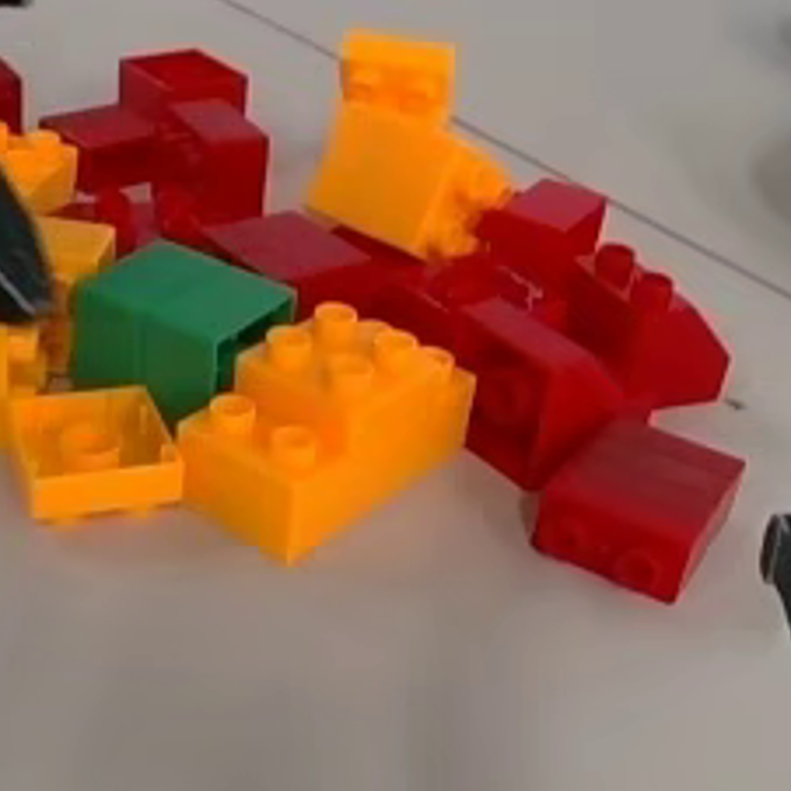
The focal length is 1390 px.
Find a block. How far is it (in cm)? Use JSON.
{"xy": [635, 505], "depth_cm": 27.0}
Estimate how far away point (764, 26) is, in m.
0.609
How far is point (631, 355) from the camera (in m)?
0.316
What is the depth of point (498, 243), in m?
0.348
